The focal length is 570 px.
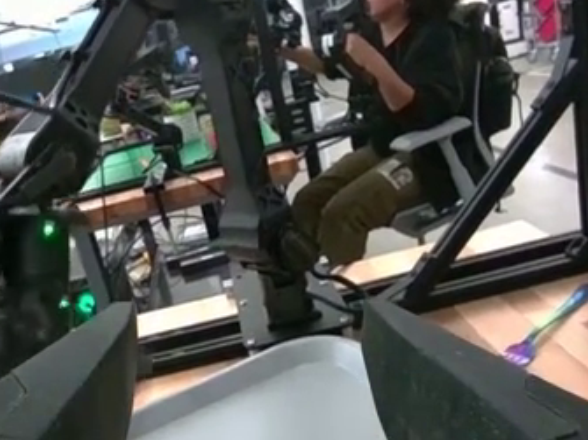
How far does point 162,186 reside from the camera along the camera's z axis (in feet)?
5.337

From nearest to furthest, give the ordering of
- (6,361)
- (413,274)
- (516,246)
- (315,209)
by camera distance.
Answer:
1. (6,361)
2. (413,274)
3. (516,246)
4. (315,209)

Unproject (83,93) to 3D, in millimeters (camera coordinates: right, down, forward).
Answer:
(-176, -106, 456)

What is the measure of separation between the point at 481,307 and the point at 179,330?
1.177 ft

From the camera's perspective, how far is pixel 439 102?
1.890 metres

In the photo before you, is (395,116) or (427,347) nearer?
(427,347)

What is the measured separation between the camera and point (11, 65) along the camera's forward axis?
5034 millimetres

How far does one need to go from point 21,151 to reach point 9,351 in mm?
159

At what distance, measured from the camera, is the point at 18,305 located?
14.99 inches

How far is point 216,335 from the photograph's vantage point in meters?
0.697

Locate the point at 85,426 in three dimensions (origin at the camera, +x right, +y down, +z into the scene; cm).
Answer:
(-2.6, 2.6, 6.8)

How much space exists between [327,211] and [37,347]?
1571 millimetres

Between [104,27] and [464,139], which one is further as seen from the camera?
[464,139]

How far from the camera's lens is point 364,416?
20.67 inches

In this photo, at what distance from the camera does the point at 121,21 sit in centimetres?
48.1

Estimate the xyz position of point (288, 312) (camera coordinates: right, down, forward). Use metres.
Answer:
(-0.008, 0.107, 0.661)

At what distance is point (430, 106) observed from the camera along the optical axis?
74.54 inches

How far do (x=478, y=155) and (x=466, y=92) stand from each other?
0.213m

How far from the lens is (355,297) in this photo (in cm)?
69.6

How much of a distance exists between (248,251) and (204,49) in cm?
22.0

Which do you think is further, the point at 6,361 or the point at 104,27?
the point at 104,27

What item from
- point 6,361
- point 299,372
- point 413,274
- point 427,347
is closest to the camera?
point 427,347

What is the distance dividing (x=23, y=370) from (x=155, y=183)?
1622mm
